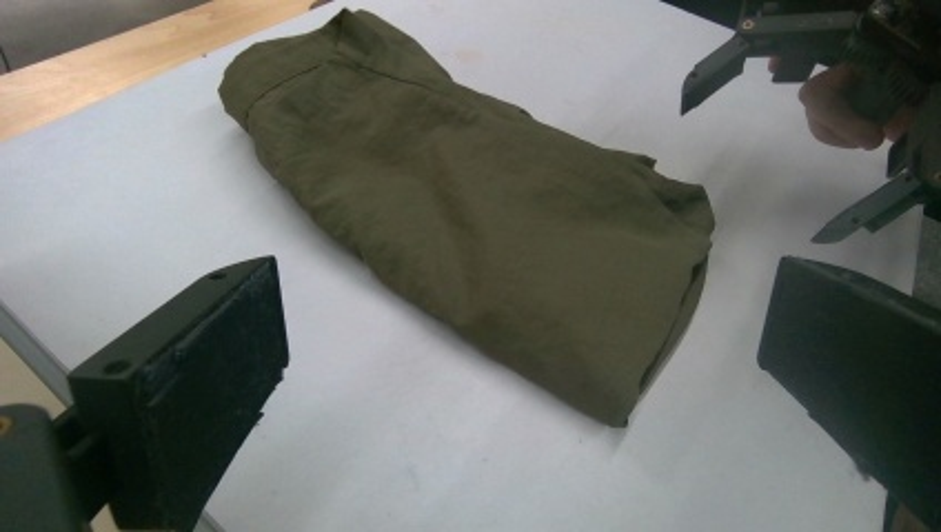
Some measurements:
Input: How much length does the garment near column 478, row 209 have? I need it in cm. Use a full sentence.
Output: Along its longest axis, the garment near column 478, row 209 measures 29.5 centimetres.
